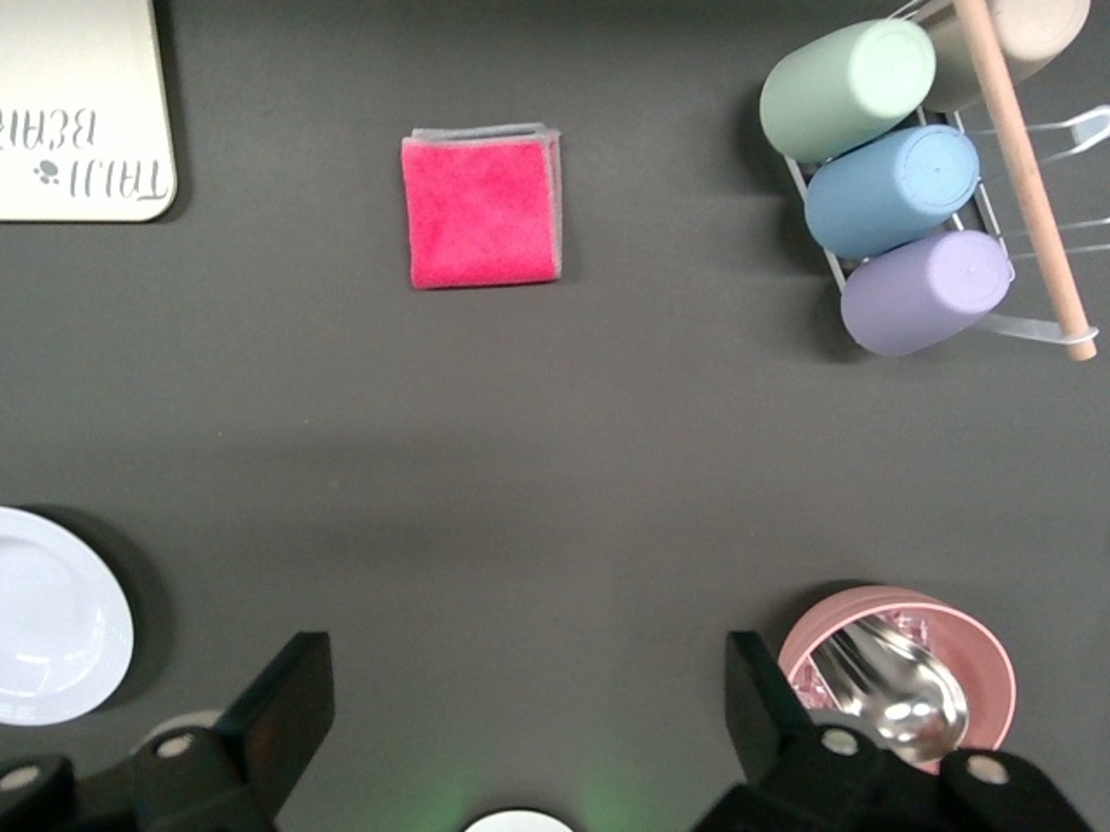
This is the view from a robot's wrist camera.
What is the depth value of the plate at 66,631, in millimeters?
Roughly 635 mm
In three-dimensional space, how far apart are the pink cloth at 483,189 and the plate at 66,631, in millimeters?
Roughly 573 mm
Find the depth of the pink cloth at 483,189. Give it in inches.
Roughly 20.7 in
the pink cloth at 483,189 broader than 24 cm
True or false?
False
